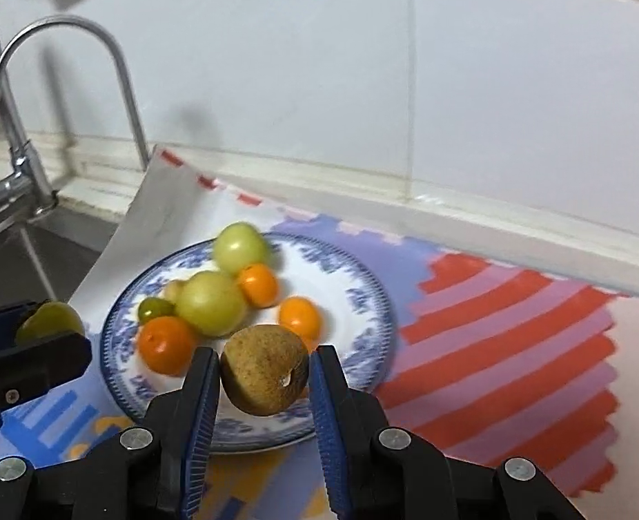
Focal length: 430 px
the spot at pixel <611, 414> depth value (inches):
9.3
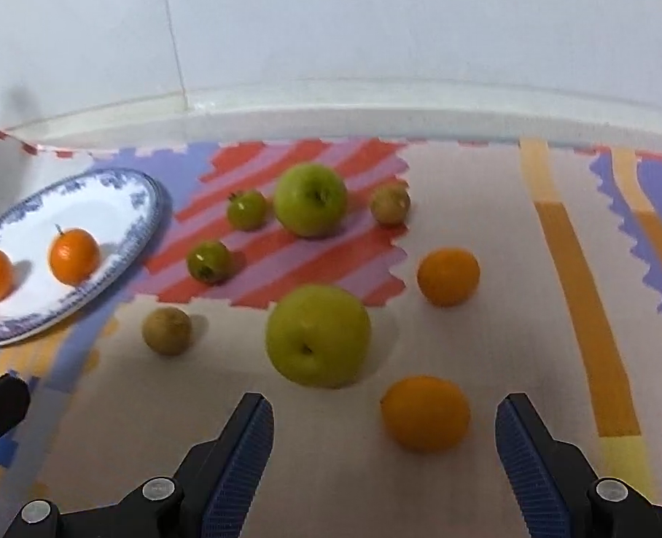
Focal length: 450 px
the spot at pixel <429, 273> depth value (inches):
9.5
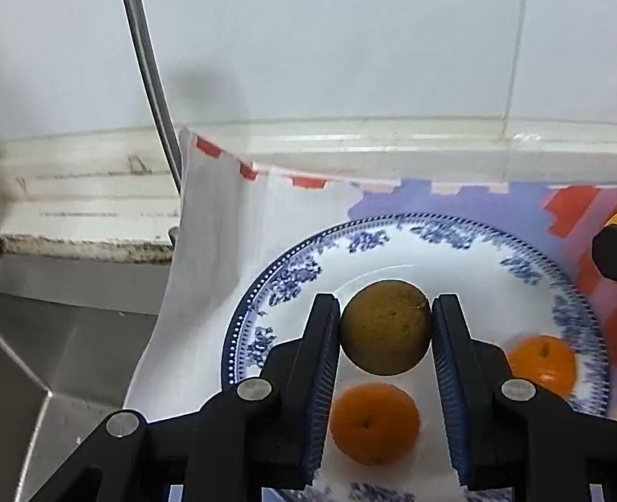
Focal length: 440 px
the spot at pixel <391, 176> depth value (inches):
13.2
